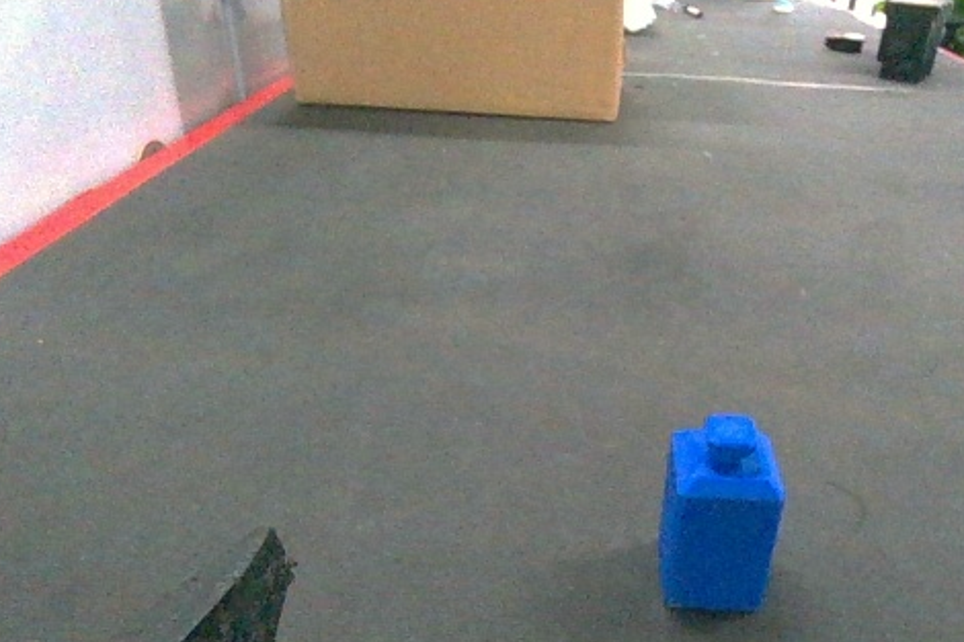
> depth from camera for the container near column 725, row 495
347 mm.
> Jaw opening for the container near column 725, row 495?
49 mm.
